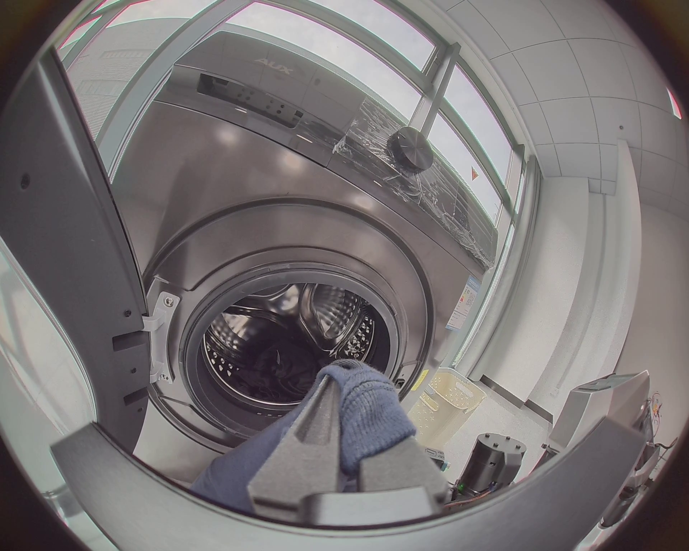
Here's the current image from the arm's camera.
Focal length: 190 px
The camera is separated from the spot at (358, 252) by 22.1 centimetres.
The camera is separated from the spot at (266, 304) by 47.1 centimetres.
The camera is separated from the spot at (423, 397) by 58.1 centimetres.
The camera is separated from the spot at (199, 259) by 15.8 centimetres.
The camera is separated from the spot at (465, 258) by 28.9 centimetres.
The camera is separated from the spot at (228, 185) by 14.8 centimetres.
